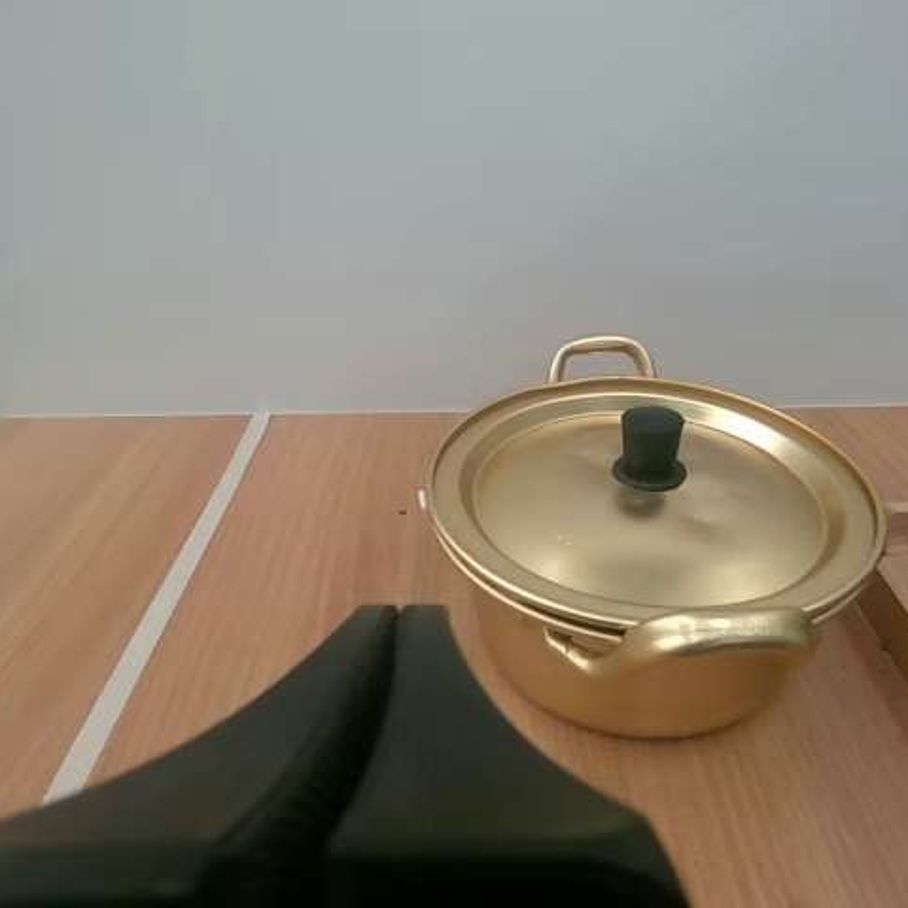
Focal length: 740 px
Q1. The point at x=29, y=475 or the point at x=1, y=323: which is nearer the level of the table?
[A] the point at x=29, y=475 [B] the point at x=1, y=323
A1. A

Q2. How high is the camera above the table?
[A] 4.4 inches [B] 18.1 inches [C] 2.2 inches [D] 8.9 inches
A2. D

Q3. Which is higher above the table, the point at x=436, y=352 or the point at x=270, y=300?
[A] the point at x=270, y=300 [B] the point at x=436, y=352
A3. A

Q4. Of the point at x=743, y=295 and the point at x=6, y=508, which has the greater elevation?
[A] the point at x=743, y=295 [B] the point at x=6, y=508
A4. A

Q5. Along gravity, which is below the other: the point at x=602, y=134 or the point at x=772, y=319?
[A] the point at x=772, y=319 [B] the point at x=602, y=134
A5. A

